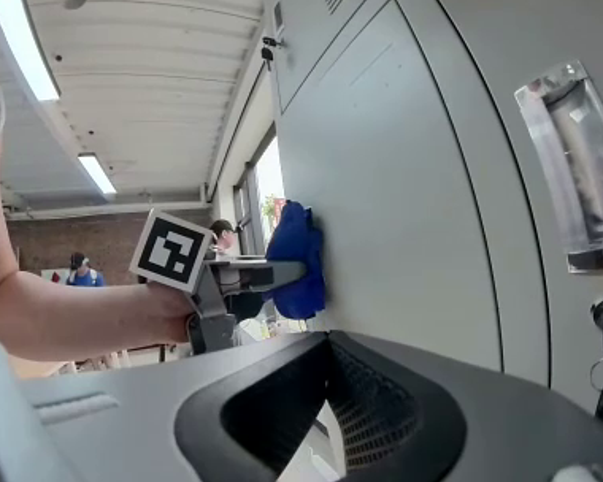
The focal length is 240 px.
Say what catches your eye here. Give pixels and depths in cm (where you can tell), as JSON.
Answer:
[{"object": "cloth", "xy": [294, 257], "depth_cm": 29.7}, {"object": "clear handle", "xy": [584, 170]}]

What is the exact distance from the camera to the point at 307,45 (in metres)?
0.28

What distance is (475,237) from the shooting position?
0.13 m

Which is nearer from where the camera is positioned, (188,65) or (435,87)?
(435,87)

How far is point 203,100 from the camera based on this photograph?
7.132 feet

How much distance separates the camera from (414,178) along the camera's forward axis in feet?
0.54

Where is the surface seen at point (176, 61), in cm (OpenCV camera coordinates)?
(-109.6, -147.3, 160.0)

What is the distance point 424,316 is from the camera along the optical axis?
17.3 centimetres

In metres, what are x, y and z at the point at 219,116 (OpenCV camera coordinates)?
(-0.966, -1.402, 2.489)

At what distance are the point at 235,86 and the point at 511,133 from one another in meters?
2.54

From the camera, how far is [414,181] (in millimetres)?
165

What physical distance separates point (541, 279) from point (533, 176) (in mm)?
57

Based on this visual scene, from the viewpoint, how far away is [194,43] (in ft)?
4.80

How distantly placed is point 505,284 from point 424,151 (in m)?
0.11

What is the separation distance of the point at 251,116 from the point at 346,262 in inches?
95.93

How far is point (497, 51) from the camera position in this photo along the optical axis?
8.8 centimetres

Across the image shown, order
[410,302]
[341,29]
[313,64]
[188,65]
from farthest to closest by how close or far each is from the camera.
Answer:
[188,65]
[313,64]
[341,29]
[410,302]

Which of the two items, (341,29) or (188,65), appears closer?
(341,29)
